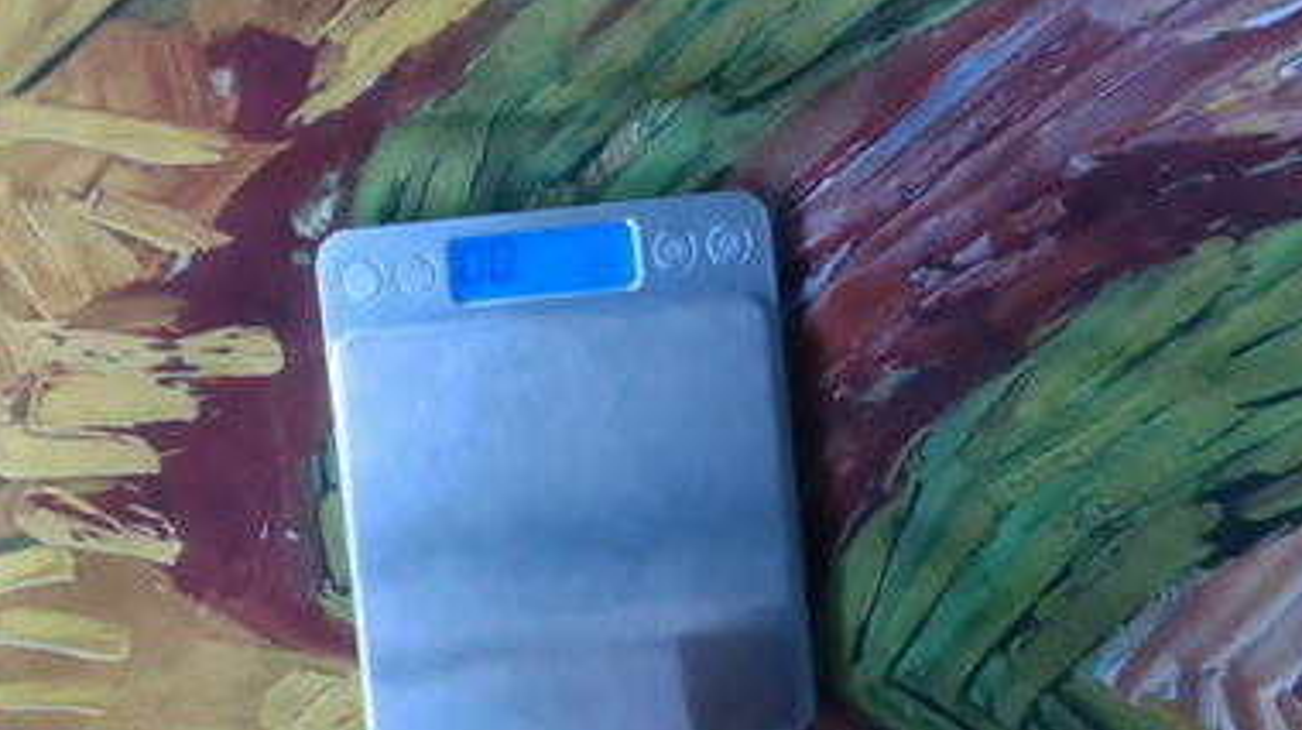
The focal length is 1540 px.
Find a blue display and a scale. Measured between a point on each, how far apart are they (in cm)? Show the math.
Blue display: at (546, 262), depth ≈ 34.0 cm
Scale: at (573, 532), depth ≈ 34.1 cm
Difference in the image plane ≈ 6.0 cm
Depth difference = 34.1 − 34.0 = 0.1 cm
Total distance = √(difference in the image plane² + depth difference²) = √(6.0² + 0.1²) = 6.0 cm
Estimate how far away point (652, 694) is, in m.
0.342
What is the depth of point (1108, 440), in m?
0.344
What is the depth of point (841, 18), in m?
0.342
